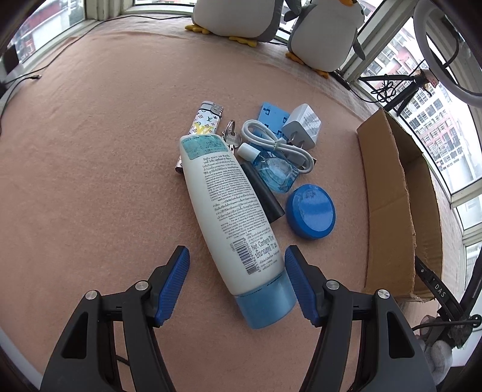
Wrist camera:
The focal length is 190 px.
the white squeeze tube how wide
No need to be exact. 4cm
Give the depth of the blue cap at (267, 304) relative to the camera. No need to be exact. 10cm
